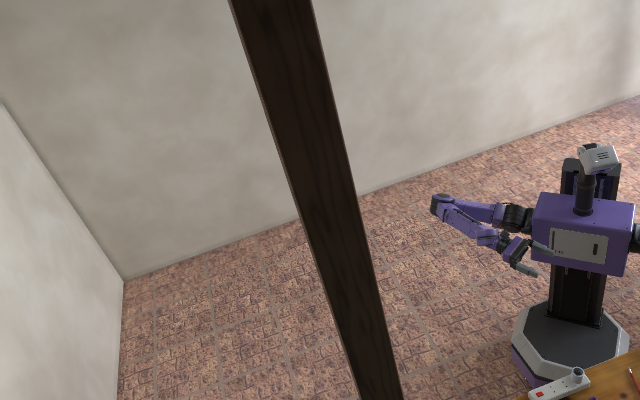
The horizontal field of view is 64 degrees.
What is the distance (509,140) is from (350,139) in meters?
1.378

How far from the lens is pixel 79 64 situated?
2926 mm

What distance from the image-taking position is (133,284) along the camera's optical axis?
149.68 inches

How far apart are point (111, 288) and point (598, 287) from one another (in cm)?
301.3

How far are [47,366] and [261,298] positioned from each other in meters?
1.338

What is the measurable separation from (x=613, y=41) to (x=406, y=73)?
1.689m

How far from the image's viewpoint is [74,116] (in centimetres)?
308.0

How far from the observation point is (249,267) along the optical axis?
12.003 ft

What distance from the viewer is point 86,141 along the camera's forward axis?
3.184 metres

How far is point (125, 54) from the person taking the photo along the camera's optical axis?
2.963m

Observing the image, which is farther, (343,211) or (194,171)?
(194,171)

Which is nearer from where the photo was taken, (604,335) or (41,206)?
(604,335)

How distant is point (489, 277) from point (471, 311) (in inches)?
11.18

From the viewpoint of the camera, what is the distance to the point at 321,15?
3.146 meters

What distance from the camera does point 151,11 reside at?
9.431ft

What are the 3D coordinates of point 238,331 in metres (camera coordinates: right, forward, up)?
(-0.517, 3.219, -0.834)

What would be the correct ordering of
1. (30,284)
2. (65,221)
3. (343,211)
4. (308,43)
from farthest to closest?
(65,221) > (30,284) > (343,211) > (308,43)

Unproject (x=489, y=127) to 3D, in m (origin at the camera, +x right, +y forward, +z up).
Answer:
(1.331, 3.984, 0.569)

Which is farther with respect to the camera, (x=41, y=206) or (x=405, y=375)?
(x=41, y=206)

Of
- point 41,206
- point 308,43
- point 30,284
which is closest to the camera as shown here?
point 308,43

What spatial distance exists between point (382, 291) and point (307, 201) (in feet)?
8.146

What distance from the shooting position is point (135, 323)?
137.01 inches

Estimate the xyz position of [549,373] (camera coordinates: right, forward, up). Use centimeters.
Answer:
(105.6, 233.5, -79.8)
